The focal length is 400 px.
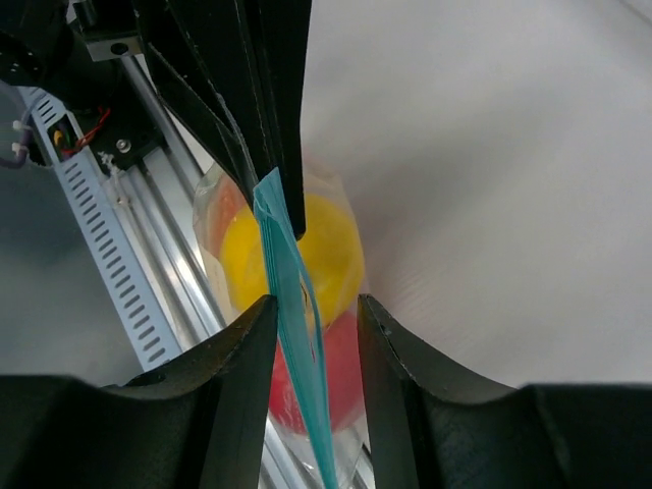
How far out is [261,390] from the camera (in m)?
0.11

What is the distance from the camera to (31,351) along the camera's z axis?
0.37 metres

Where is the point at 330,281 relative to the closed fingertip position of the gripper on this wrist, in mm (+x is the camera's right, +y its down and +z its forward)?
(6, -3, 59)

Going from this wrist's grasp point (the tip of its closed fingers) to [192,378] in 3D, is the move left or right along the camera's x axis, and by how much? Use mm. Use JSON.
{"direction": "left", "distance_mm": 21}

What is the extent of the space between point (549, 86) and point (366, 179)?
15.8 cm

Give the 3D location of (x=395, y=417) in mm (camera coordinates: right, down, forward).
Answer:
(13, 32, 75)

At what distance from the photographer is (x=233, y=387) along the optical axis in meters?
0.08

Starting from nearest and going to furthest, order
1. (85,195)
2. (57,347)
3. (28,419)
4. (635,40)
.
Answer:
(28,419)
(635,40)
(57,347)
(85,195)

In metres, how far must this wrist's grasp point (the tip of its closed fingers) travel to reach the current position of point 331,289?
0.06

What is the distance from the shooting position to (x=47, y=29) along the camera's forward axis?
31.1 centimetres

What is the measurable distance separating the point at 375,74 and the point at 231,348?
1.027 ft

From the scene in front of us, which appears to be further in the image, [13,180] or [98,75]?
[13,180]

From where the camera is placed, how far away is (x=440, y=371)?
80 millimetres

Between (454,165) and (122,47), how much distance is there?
0.796ft

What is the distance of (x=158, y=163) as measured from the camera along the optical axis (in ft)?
1.25

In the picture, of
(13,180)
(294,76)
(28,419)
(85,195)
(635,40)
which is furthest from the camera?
(13,180)

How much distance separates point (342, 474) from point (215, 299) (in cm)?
16.6

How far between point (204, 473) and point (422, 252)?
26.0 cm

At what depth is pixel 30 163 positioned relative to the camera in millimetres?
423

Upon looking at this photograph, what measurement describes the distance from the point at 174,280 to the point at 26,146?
0.24 m

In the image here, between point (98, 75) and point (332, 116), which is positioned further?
point (98, 75)

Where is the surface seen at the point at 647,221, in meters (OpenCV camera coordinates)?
(0.220, -0.018, 0.270)

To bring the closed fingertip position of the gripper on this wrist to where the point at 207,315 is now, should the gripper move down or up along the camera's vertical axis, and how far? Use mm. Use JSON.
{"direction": "down", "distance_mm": 37}

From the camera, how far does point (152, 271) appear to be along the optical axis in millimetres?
358

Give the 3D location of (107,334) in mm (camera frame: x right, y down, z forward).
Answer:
(-197, 78, 357)

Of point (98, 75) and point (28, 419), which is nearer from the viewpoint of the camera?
point (28, 419)

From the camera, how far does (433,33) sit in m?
0.34
